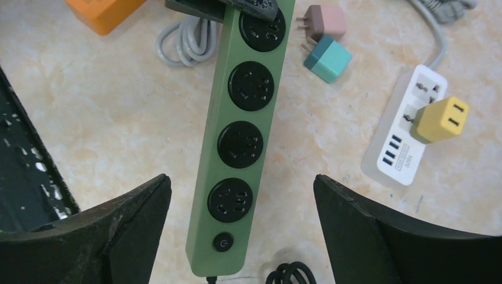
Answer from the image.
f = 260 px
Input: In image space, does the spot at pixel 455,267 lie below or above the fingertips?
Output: below
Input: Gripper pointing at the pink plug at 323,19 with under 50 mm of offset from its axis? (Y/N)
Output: N
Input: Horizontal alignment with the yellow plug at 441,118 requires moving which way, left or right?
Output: right
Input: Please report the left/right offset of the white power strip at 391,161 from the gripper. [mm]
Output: right 165
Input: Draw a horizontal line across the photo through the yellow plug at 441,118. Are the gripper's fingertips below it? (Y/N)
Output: Y
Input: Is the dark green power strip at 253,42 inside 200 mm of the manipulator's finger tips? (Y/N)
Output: Y
